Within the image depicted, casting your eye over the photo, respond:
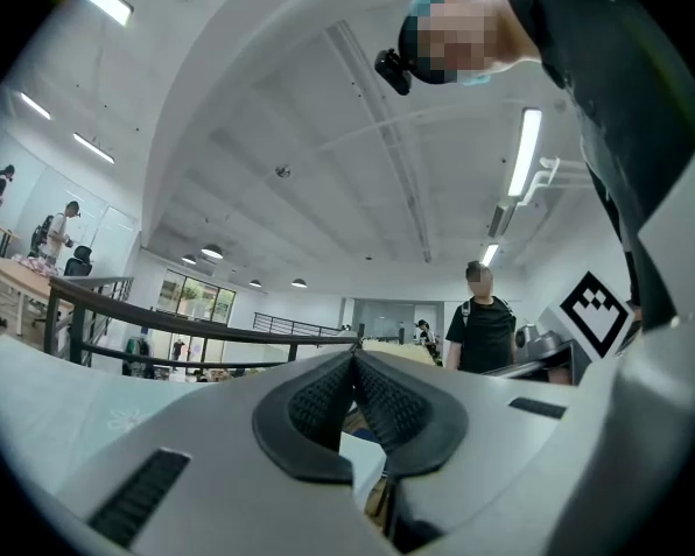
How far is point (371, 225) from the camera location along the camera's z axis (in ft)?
13.79

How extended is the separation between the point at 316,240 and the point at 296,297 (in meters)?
2.61

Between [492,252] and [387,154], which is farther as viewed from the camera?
[492,252]

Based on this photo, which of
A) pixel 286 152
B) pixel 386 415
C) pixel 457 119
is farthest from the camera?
pixel 286 152

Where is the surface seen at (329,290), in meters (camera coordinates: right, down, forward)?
(-0.650, 0.463, 6.256)

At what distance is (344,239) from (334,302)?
234.6cm

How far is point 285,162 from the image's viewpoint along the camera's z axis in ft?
8.76

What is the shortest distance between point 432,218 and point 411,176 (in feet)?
4.48

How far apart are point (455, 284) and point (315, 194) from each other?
4.76 meters

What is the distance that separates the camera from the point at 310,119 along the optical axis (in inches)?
74.28

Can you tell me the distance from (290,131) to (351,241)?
11.056 feet

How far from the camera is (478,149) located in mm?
1722

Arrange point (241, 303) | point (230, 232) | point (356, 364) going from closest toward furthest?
1. point (356, 364)
2. point (230, 232)
3. point (241, 303)

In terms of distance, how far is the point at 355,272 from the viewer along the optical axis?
20.217 feet

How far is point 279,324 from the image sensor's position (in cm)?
645.2

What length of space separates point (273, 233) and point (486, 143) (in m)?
5.18

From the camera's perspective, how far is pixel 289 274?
692.7 cm

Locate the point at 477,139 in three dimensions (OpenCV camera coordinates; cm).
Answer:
(171.6, -182.6, 158.3)

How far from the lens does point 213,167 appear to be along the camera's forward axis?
2641mm

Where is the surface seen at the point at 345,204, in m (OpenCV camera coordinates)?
(-0.044, -1.593, 3.604)

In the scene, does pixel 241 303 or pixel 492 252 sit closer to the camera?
pixel 492 252

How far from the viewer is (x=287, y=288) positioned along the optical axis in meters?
6.78

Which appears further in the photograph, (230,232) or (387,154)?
(230,232)
